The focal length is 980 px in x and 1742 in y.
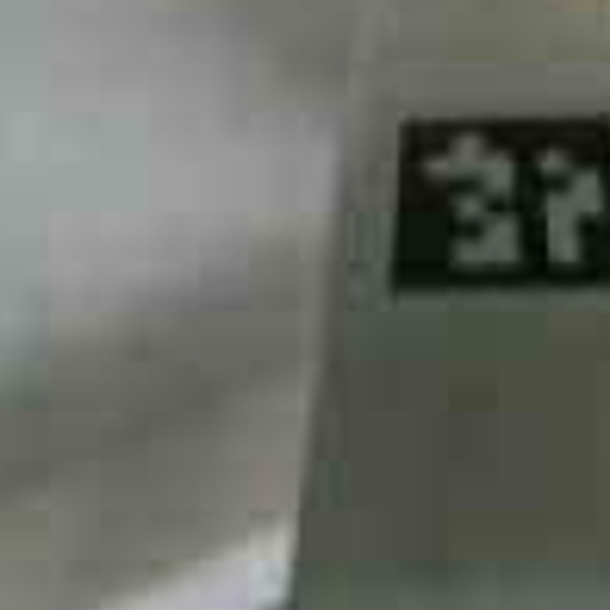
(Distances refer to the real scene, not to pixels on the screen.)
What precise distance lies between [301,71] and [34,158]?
41mm

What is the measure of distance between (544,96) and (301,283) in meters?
0.068

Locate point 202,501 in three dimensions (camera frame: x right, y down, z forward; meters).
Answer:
(-0.015, 0.016, 0.151)

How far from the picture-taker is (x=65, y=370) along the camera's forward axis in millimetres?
165

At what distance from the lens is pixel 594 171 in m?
0.084

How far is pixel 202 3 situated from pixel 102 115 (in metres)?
0.018

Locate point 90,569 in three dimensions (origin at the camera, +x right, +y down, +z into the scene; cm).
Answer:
(-3.1, 2.2, 15.3)

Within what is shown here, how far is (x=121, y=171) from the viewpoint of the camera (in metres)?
0.155

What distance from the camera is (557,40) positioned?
0.331 ft

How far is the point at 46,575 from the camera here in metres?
0.156

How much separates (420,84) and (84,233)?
0.075m

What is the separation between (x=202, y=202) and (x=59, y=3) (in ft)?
0.085

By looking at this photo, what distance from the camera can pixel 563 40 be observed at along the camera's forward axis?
0.101 meters

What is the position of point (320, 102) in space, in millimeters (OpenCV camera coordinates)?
(2, -17, 148)

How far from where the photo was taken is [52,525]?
0.162 m

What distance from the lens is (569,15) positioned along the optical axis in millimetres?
106

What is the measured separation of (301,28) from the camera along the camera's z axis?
0.477 feet

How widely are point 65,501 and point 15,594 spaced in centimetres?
1.1
